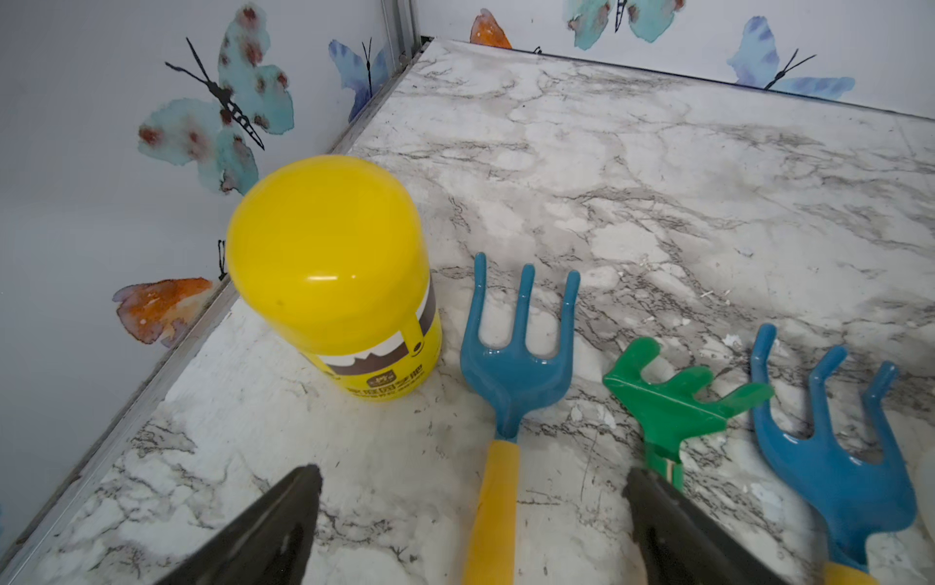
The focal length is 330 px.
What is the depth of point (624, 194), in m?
0.288
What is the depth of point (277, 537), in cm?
7.8
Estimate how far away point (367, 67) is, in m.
0.414
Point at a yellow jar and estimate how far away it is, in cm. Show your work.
Location: (326, 244)
Endpoints: (286, 339), (413, 204)
Size in pixels = √((413 − 286)² + (339 − 204)²) = 185 px
Real size ≈ 6.8 cm
Depth = focal length × real size / size in pixels = 330 × 6.8 / 185 = 12.1 cm
